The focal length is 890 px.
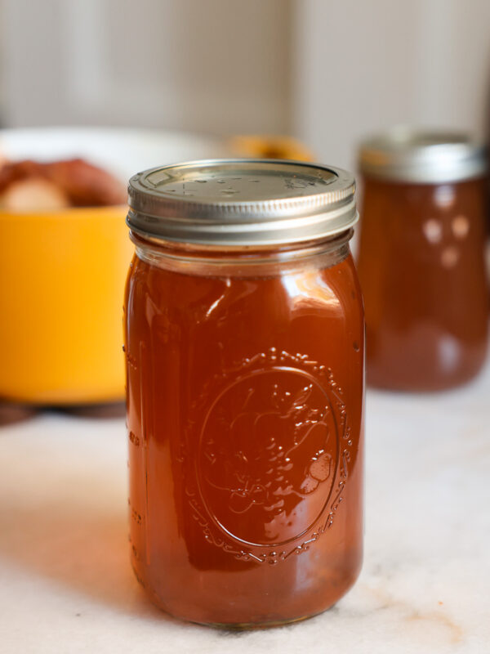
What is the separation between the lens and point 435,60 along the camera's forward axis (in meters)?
1.56

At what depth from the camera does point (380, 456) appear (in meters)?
0.76

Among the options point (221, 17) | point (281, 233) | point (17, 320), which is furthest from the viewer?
point (221, 17)

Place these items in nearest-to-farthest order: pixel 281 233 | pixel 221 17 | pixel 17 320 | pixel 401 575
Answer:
pixel 281 233
pixel 401 575
pixel 17 320
pixel 221 17

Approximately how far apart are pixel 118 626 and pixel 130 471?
9 centimetres

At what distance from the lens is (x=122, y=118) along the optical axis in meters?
2.48

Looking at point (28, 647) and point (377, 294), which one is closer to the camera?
point (28, 647)

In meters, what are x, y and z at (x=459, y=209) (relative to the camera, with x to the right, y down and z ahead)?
(0.20, -0.11, 0.84)

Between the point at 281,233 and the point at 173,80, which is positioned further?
the point at 173,80

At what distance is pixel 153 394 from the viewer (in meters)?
0.51

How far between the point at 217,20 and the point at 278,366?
77.1 inches

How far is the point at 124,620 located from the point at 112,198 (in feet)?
1.49

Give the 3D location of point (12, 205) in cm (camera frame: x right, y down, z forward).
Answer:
(-22, -12, 85)

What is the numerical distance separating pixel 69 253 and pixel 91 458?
0.18 meters

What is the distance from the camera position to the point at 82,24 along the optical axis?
2395 millimetres

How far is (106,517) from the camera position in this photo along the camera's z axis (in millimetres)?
668

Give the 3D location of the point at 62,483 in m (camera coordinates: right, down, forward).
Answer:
(-0.15, 0.13, 0.72)

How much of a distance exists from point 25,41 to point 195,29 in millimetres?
495

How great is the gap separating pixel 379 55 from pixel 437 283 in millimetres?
907

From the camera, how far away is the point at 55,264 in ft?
2.52

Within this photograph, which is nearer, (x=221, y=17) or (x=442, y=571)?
(x=442, y=571)

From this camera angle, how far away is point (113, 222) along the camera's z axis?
77 cm

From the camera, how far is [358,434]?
0.55m
